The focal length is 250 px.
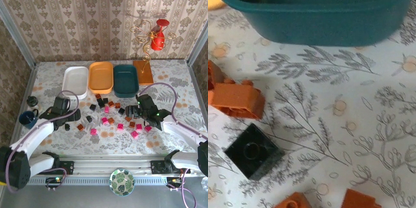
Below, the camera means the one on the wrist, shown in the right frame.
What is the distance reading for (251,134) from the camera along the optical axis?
0.19 m

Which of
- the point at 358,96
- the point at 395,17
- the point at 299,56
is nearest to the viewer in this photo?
the point at 395,17

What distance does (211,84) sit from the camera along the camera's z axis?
225 mm

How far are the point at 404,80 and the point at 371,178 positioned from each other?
0.08m

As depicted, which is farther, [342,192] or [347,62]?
[347,62]

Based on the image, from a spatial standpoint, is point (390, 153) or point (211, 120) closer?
point (390, 153)

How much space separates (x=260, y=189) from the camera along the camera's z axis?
0.654ft

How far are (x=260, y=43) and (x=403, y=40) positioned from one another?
13.2cm

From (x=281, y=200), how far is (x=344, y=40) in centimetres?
13.8

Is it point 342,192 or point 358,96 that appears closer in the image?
point 342,192

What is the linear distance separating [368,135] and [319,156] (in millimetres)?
43

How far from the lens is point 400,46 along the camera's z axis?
0.22 metres

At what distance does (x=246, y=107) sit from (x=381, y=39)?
12.2 cm

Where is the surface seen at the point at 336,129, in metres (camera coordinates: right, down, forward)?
(0.020, 0.021, 0.205)

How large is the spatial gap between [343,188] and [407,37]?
14.0 cm

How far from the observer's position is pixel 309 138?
8.14 inches

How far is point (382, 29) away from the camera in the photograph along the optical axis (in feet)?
0.64

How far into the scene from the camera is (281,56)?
23.9cm

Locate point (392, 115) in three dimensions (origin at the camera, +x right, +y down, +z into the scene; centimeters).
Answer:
(6.4, 0.9, 20.0)

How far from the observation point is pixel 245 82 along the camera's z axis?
20.4 cm

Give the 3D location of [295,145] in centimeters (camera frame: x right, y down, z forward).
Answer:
(-1.4, 3.4, 20.7)

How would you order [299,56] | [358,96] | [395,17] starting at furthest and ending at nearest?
[299,56] → [358,96] → [395,17]

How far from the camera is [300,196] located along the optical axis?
0.578 feet
